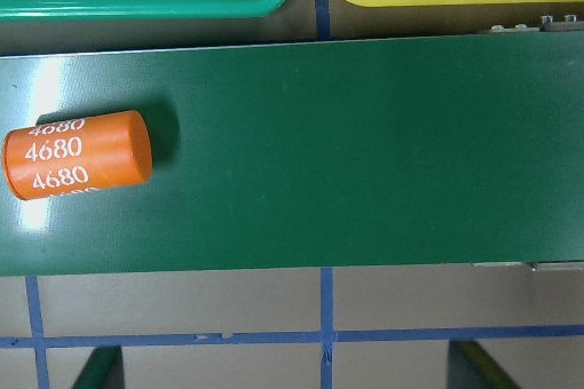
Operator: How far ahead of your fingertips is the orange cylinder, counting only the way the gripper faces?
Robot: about 16.6 centimetres
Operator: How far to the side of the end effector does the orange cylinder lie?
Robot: left by 10.4 centimetres
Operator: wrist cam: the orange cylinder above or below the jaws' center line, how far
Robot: up by 4.9 centimetres
